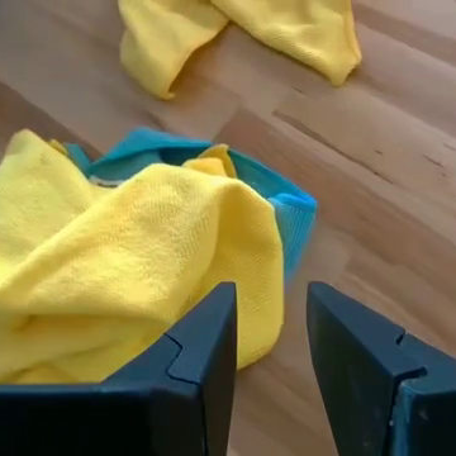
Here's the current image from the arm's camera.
1. How far left or right, up or down, and forward or back must the fingertips move to reach the teal microfiber towel at 147,147?
69 mm to the left / 13 mm up / 163 mm forward.
2. How long is a straight line from the fingertips to the yellow microfiber towel at 69,266?
124 mm.
